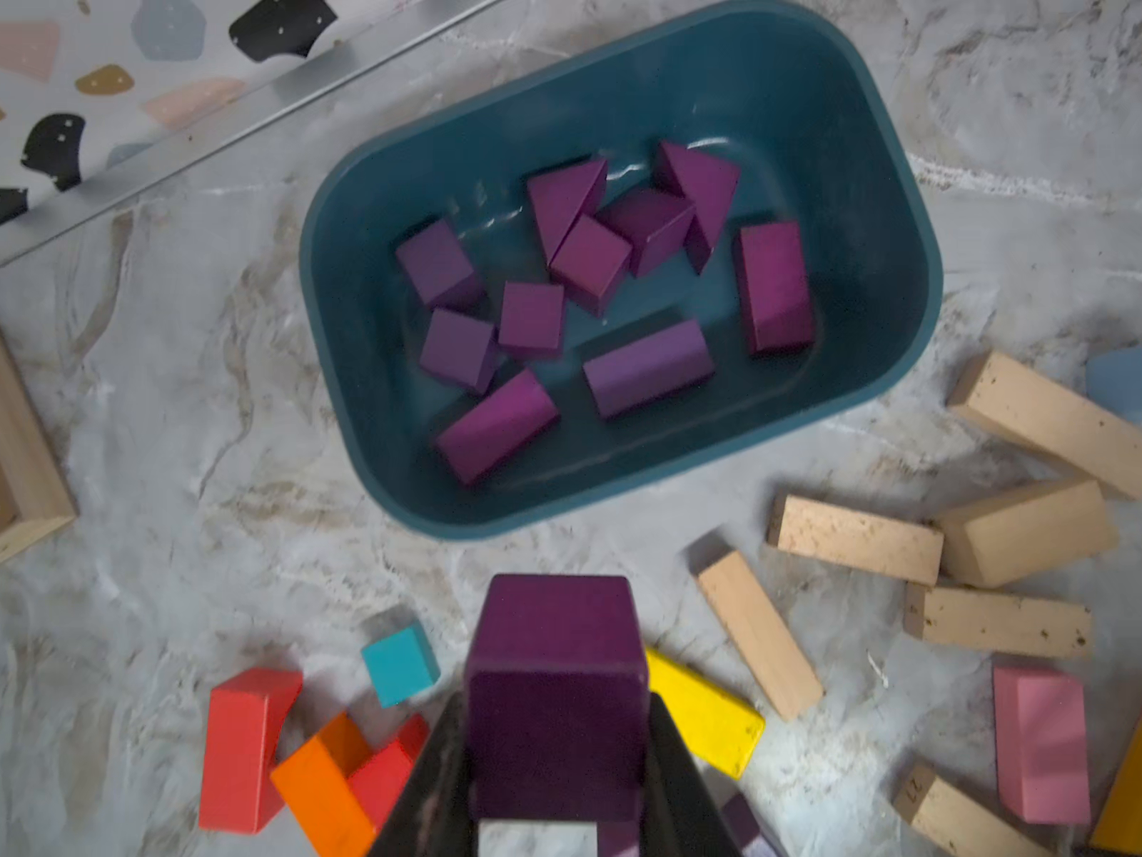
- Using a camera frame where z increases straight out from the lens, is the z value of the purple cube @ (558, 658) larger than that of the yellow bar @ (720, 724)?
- No.
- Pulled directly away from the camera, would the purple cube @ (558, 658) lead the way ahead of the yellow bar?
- No.
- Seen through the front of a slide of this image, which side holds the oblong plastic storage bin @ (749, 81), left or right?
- Right.
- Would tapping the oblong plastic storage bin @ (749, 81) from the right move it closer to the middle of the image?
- Yes.
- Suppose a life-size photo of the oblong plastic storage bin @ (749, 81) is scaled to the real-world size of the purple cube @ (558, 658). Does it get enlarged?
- No.
